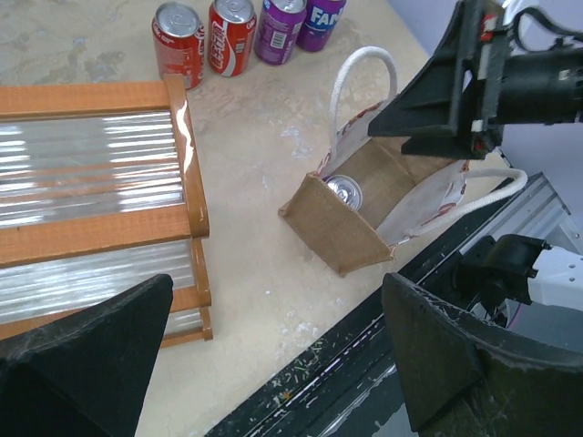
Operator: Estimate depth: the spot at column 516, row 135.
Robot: About 0.684 m.
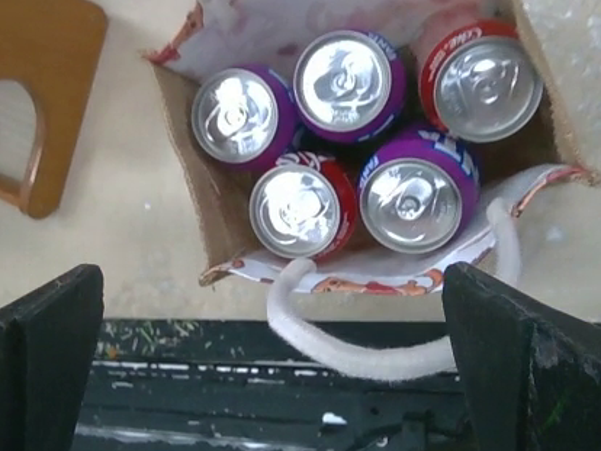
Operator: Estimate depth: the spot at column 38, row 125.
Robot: About 0.455 m.
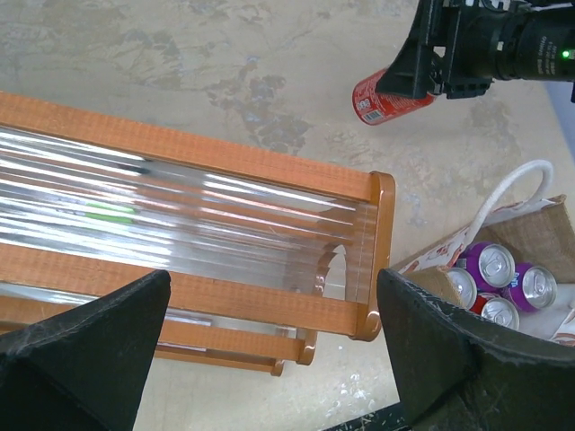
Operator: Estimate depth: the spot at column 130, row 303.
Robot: About 0.116 m.
